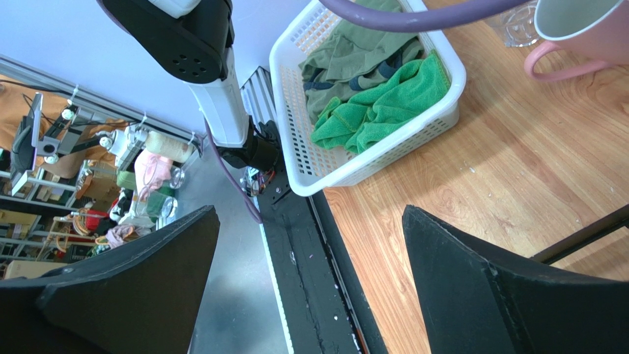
Prompt: What lateral offset separates the olive-green cloth at (346, 51) from the gripper's fingertips? A rough figure will do. Use a full sentence.
Response: In the left-right direction, the olive-green cloth at (346, 51) is displaced from the claw by 60 mm right.

Prompt: Is the olive-green cloth at (346, 51) beyond where the jaws end up after a 180 mm advance along their pointing direction? Yes or no?
Response: Yes.

